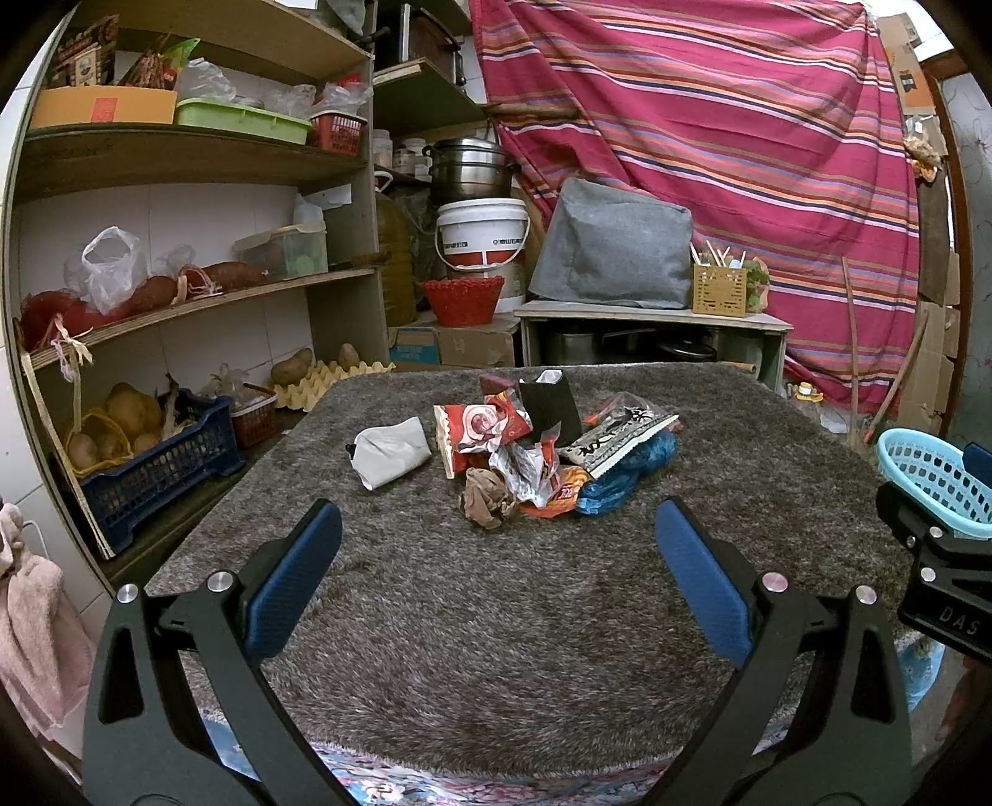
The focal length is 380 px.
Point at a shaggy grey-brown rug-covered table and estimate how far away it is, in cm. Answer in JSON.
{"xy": [496, 620], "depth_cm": 20.7}
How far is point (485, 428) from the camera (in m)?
0.355
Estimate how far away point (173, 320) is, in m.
0.596
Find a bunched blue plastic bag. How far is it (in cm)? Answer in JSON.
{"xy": [627, 472], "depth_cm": 32.0}
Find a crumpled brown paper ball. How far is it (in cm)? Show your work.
Pixel: (487, 496)
Opposite edges: (484, 528), (494, 472)
Apparent span = sqrt((494 - 484)**2 + (528 - 472)**2) = 57 px
Real span ~ 4.5 cm
Depth = focal length * real span / apparent span = 380 * 4.5 / 57 = 30.0 cm
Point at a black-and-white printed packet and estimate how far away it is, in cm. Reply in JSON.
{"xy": [620, 431], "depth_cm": 31.9}
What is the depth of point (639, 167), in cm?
109.7
